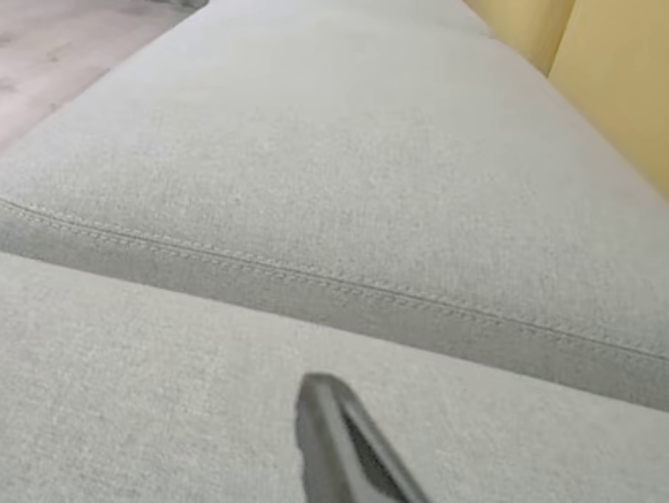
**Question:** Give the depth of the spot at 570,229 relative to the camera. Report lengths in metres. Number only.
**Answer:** 0.58

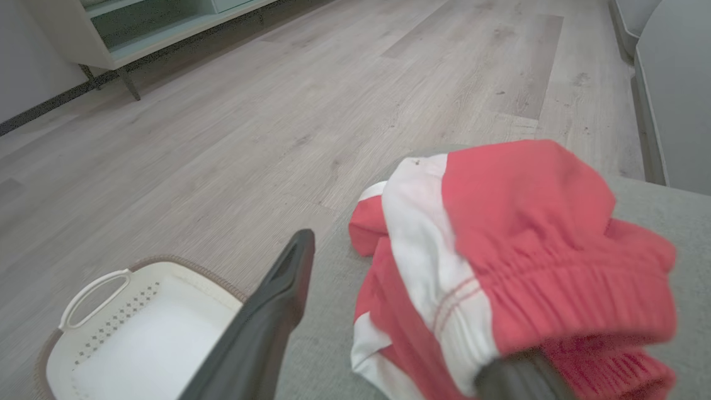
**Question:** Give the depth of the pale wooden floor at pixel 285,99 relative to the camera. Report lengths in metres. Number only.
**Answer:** 1.22

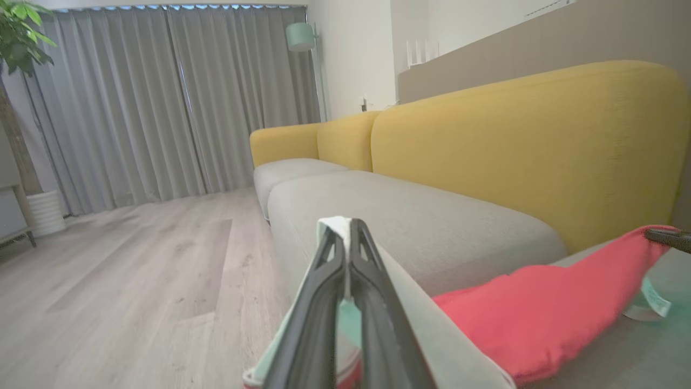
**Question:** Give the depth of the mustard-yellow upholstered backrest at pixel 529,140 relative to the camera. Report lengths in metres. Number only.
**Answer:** 0.64

